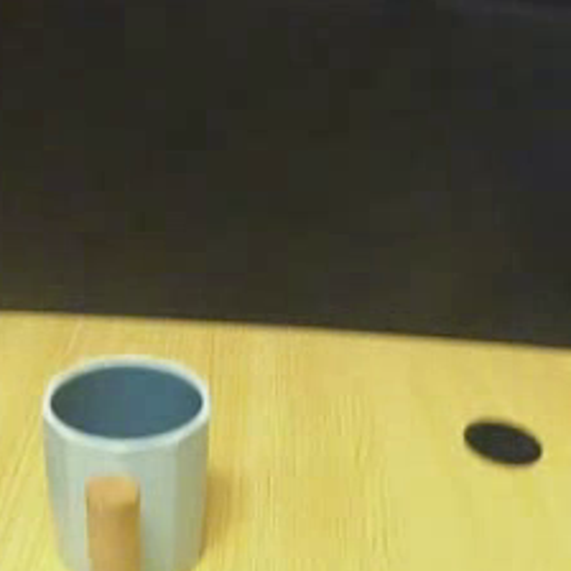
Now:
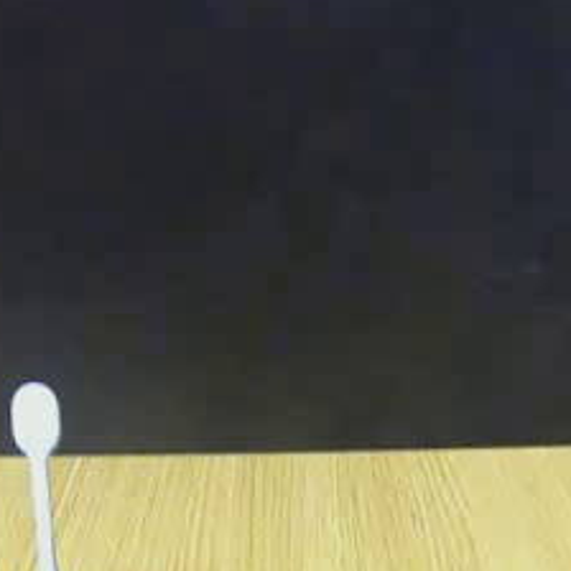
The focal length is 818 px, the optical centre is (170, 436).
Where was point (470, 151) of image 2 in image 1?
[382, 127]
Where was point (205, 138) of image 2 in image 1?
[209, 102]
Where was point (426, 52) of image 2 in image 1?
[364, 62]
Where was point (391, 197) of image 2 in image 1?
[326, 151]
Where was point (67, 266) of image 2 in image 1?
[98, 176]
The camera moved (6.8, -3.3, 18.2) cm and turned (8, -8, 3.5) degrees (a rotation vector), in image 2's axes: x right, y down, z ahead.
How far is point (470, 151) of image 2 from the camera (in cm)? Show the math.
Same point in image 1: (382, 127)
Lens distortion: too large to triangulate
Depth by eye: about 32.4 cm
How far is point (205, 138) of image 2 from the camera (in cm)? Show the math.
Same point in image 1: (209, 102)
Lens distortion: too large to triangulate
Depth by eye: about 33.7 cm
